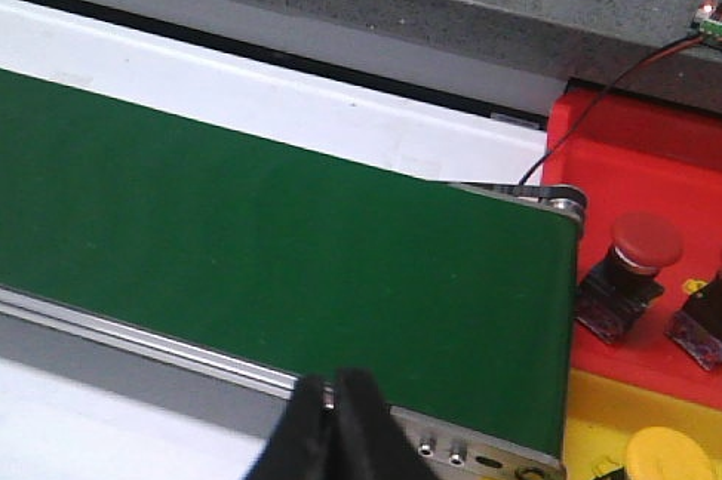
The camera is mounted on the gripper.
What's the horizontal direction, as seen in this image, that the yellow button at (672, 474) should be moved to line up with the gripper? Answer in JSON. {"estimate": "left"}
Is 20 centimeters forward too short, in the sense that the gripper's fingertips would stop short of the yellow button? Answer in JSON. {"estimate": false}
